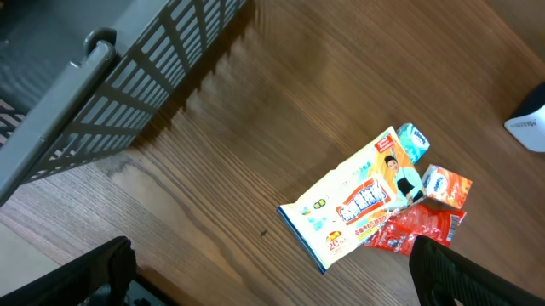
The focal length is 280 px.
### What movement along the gripper's own three axes takes its tips to the grey basket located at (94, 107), in centimeters?
13.5 left; 1.2 up; 13.0 forward

### How much farther forward along the gripper's pointing direction is the red bag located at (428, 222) than the fingertips, in centimeters? Digits only.
27.6

### Must the end effector translate rightward to align with the red bag? True or false?
True

